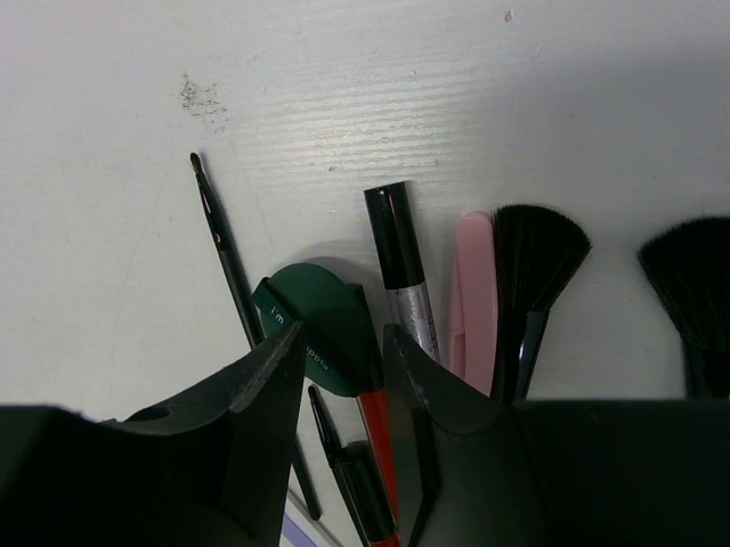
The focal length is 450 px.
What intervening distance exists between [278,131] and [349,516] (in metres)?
0.163

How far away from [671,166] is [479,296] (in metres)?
0.066

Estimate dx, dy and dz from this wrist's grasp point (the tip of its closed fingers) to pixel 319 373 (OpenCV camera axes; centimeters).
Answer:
(-0.9, 1.6, 1.1)

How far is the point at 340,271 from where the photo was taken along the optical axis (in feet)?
0.533

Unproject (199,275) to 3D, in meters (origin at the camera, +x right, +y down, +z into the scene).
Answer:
(-0.065, -0.002, 0.179)

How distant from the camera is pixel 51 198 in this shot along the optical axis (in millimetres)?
188

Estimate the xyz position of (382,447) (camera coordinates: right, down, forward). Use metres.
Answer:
(0.008, 0.063, 0.167)

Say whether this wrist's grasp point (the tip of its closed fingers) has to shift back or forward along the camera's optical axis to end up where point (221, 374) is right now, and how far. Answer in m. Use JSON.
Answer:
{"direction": "back", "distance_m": 0.052}

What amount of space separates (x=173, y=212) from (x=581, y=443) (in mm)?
172

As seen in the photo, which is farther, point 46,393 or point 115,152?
point 46,393

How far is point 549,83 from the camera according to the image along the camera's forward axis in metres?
0.129

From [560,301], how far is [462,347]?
0.035 meters

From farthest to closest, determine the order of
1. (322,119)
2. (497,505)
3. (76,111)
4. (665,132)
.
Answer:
(76,111), (322,119), (665,132), (497,505)

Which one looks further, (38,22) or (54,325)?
(54,325)

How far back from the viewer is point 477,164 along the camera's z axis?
0.460ft

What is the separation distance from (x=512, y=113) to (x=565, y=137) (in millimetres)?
17

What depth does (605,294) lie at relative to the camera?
0.141 m

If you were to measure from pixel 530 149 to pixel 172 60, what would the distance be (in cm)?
12.6

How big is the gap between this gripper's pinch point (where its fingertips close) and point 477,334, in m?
0.045

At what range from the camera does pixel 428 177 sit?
0.145 metres

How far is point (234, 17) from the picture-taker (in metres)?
0.147

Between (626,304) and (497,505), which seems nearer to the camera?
(497,505)

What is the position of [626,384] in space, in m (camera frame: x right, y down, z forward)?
(0.089, 0.035, 0.147)

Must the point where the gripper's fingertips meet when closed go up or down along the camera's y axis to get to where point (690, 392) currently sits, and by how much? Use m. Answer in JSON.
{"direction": "down", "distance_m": 0.018}

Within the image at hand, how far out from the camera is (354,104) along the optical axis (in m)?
0.145

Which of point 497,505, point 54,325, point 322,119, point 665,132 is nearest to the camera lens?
point 497,505

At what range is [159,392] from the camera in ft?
0.666
